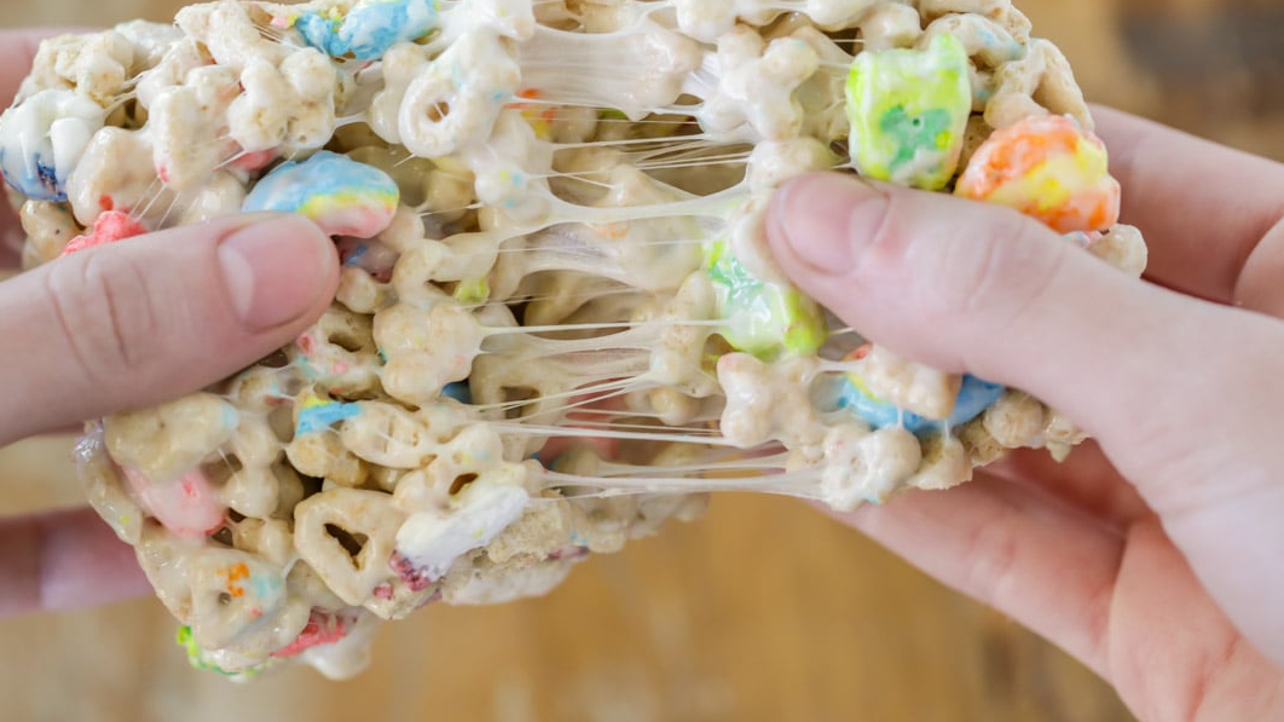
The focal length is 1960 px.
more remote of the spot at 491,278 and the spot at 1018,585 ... The spot at 1018,585.
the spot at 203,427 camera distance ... 279 mm.
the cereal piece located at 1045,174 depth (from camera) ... 269 mm.
